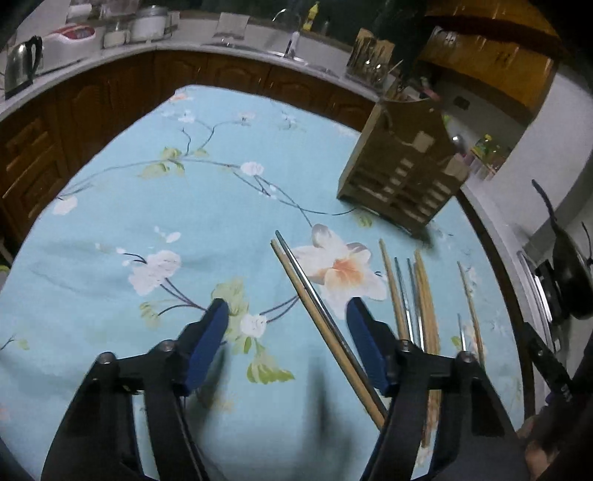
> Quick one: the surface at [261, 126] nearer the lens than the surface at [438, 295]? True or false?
false
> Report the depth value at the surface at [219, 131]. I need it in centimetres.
32.3 centimeters
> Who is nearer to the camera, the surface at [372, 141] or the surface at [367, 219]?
the surface at [372, 141]
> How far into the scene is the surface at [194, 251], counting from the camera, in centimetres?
18.4 centimeters
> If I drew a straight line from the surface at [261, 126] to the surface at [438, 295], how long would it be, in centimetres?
39.4 centimeters
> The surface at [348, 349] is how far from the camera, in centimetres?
17.1 centimeters
